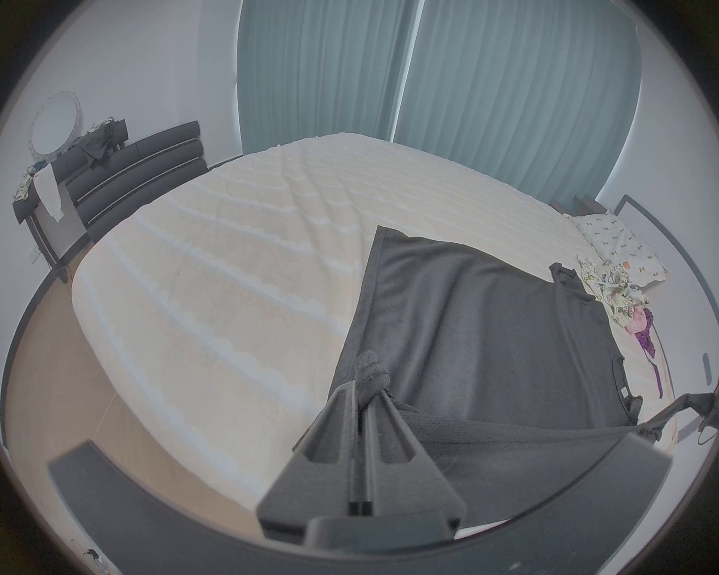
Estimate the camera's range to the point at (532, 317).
around 22.9 centimeters

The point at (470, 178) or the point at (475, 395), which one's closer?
the point at (475, 395)

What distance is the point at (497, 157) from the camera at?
around 107.8 centimeters

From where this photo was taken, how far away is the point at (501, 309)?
around 22.9 centimeters

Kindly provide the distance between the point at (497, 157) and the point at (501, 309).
around 154.9 centimeters

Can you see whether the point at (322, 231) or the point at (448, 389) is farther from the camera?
the point at (322, 231)

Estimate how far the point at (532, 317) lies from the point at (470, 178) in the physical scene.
around 80.5 centimeters

